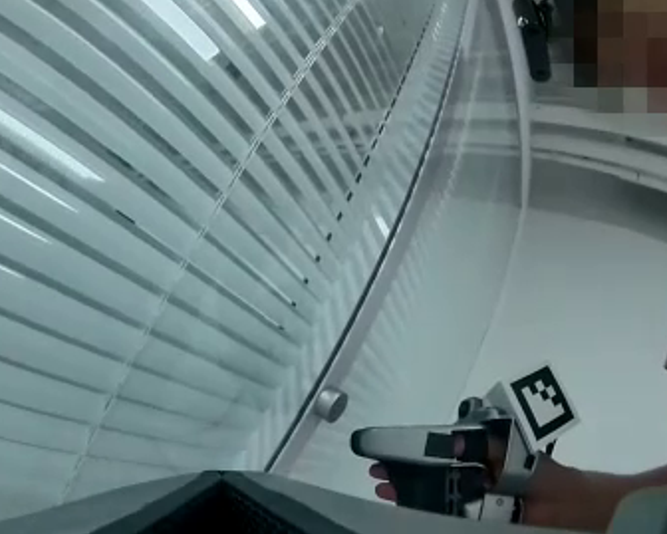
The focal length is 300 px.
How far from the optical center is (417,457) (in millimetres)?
236

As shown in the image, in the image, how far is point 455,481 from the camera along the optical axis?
9.22 inches

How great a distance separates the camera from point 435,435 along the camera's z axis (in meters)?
0.244

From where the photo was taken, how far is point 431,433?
0.804 feet

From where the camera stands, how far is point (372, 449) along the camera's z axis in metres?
0.239

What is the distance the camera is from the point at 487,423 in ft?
0.818

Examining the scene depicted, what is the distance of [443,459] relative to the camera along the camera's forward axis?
236 mm
